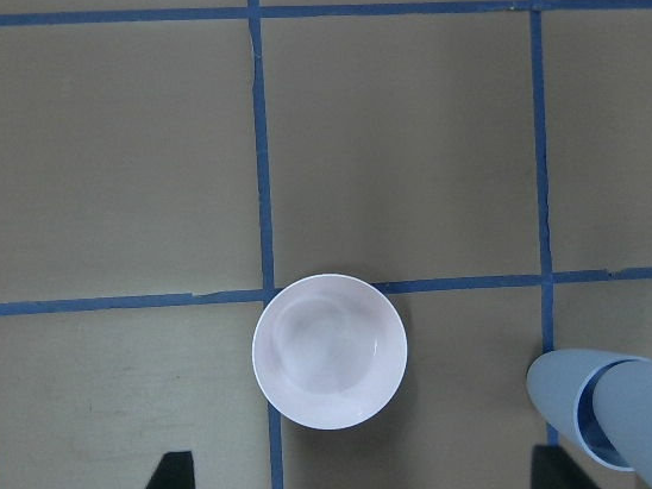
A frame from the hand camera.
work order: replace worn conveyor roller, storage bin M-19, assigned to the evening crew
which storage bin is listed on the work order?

the storage bin listed is M-19.

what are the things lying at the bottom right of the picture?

two cups, one inside the other

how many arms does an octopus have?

an octopus has eight arms.

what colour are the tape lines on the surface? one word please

blue

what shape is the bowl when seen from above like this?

the bowl looks round.

How far away does the cups located at 610,409 sit from the point where this was shot?

35.8 cm.

